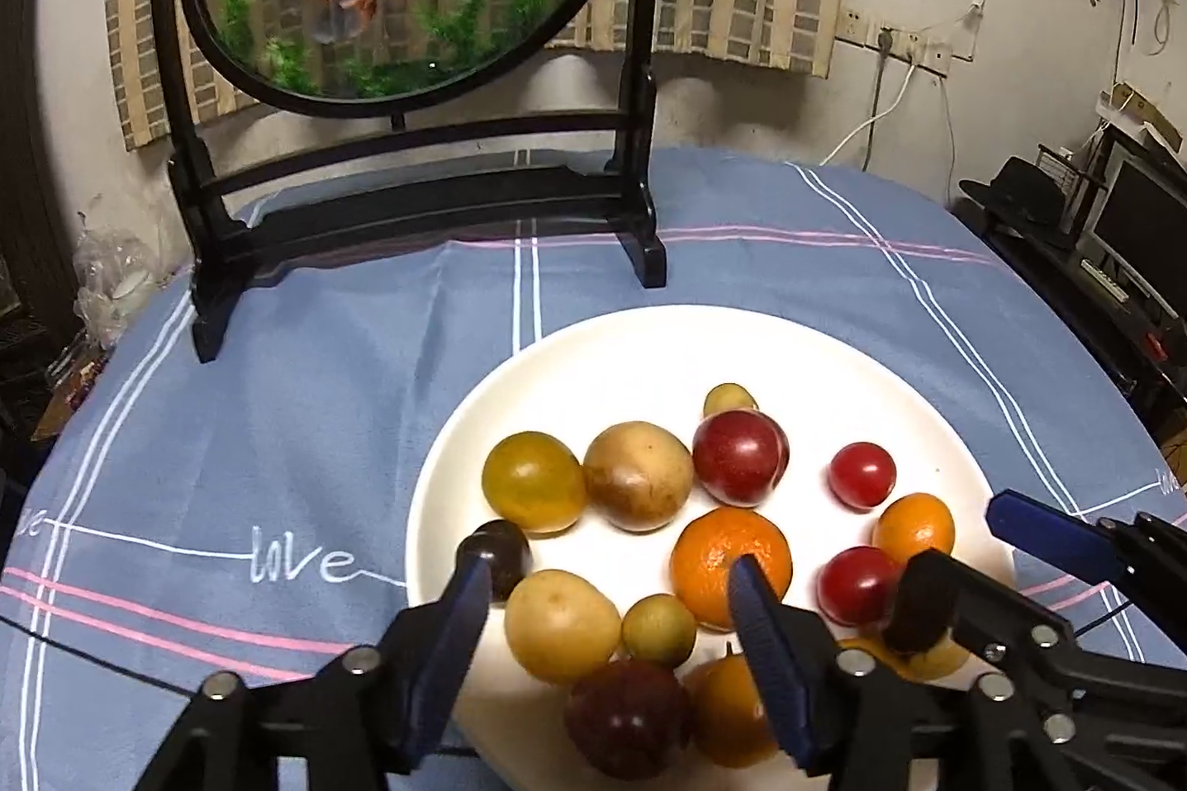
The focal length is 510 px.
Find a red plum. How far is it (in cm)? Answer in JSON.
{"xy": [739, 454], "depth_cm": 19.5}
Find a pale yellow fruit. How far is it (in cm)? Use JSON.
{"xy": [560, 624], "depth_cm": 14.9}
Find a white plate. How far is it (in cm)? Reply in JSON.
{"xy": [606, 352], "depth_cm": 25.3}
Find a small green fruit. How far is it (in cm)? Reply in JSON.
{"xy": [657, 629], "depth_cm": 15.6}
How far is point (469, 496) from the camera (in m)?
0.197
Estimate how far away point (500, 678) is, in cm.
15.6
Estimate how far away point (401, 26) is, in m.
0.233
